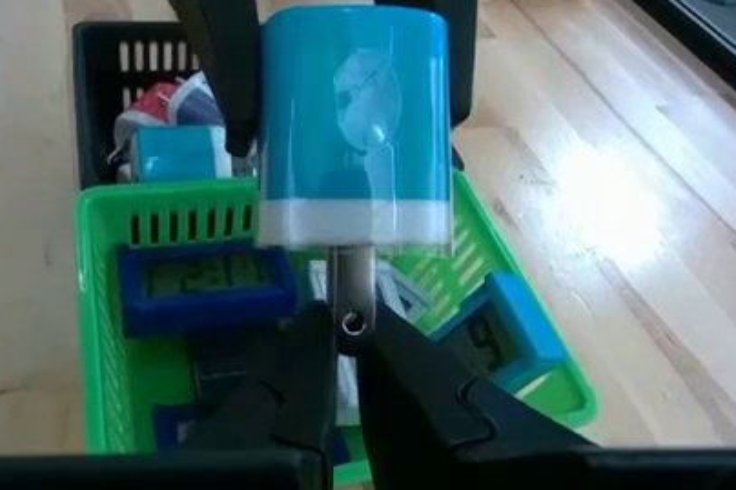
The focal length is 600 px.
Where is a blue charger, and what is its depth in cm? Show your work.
Pixel: (500, 336)
Edge pixels: (467, 300), (546, 372)
Apparent size = sqrt((546 - 467)^2 + (372 - 300)^2) = 107 px
Physical size: about 3.6 cm
Distance = focal length * physical size / apparent size = 600 * 3.6 / 107 = 20.2 cm
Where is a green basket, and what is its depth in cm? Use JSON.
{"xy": [141, 215], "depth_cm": 21.2}
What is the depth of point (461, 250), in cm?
23.9
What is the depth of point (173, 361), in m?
0.22
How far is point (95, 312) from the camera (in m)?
0.18
